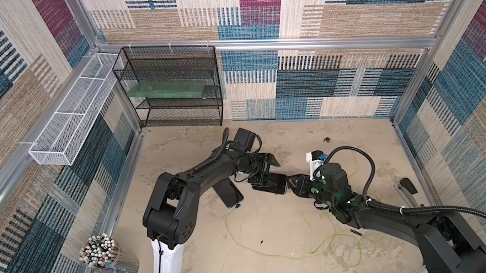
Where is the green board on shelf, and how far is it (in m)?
(140, 90), 1.041 m
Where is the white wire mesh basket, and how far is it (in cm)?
(85, 95), 84.2 cm
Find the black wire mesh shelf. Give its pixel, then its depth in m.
(173, 84), 1.093 m
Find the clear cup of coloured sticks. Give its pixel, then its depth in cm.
(101, 252), 68.4 cm
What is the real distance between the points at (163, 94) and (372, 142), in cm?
86.7
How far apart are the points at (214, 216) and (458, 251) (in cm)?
69.1
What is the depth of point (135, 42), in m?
0.95
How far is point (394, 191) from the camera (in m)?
1.00
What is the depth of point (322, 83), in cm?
113.0
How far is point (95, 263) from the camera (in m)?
0.68
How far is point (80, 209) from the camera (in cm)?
86.4
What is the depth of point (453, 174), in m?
0.93
